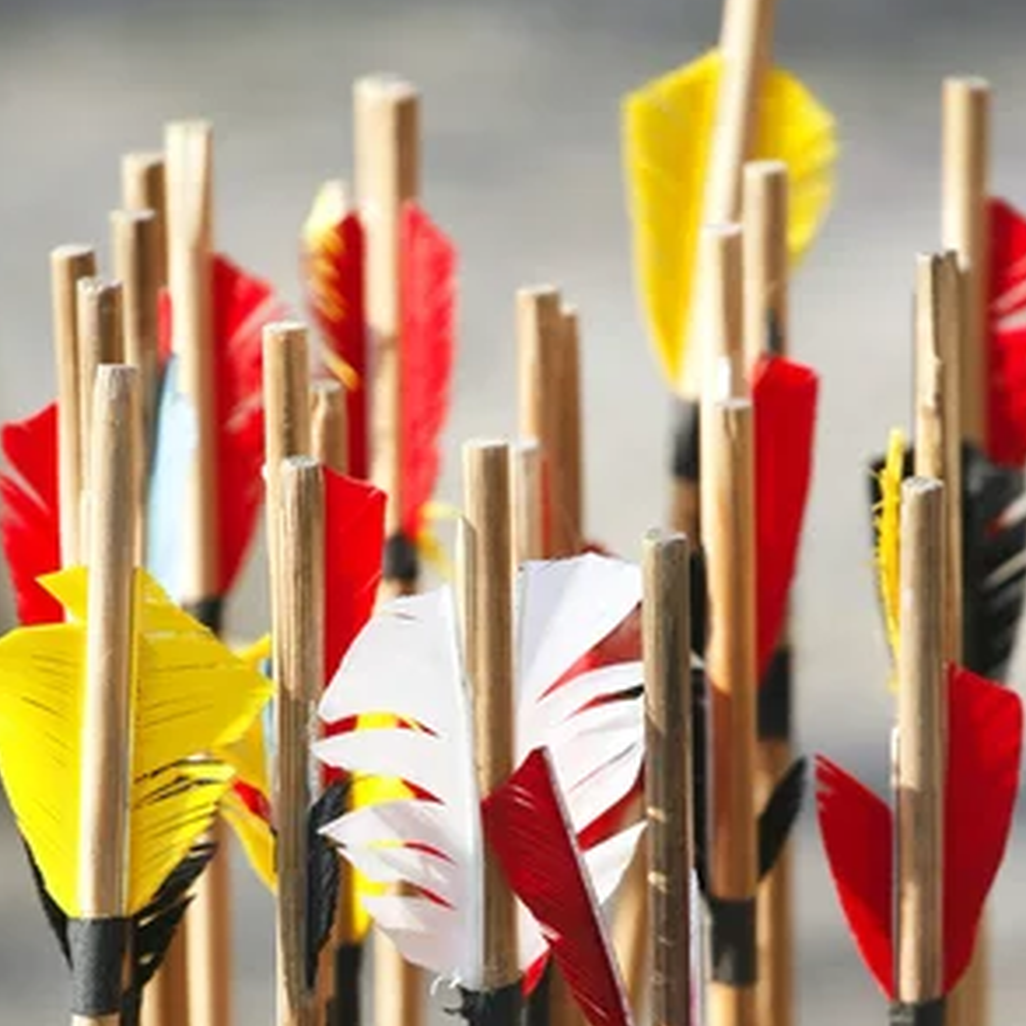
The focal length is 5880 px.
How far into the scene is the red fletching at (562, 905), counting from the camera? 137.3 cm
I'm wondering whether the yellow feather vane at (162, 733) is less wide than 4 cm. no
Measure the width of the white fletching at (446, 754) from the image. 8.0 cm
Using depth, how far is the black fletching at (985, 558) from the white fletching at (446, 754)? 21.6 cm
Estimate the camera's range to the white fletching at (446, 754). 137.6 cm
